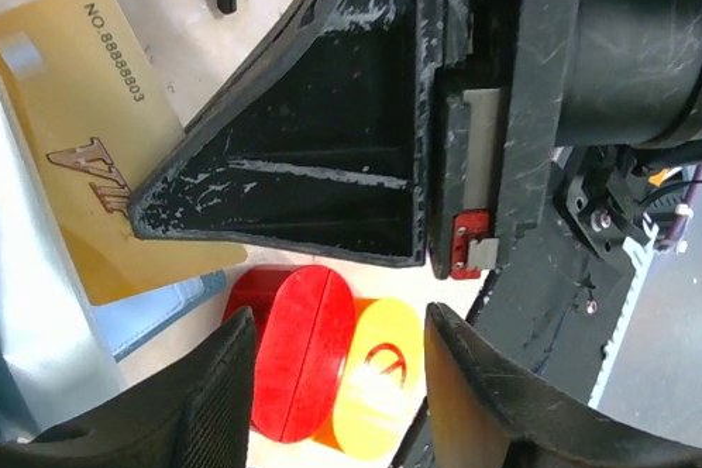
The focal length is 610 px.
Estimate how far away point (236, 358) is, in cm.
11.3
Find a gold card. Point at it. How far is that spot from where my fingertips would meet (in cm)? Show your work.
Where the fingertips would meet: at (344, 319), depth ≈ 14.9 cm
Gold card: at (62, 50), depth ≈ 14.4 cm
Ahead = object depth − fingertip depth = 14.4 − 14.9 = -0.5 cm
Right of the fingertips ≈ -6.7 cm
Down from the fingertips ≈ -6.4 cm
Distance = √(ahead² + right² + down²) = √((-0.5)² + (-6.7)² + (-6.4)²) = 9.3 cm
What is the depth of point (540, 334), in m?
0.35
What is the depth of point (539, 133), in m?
0.12
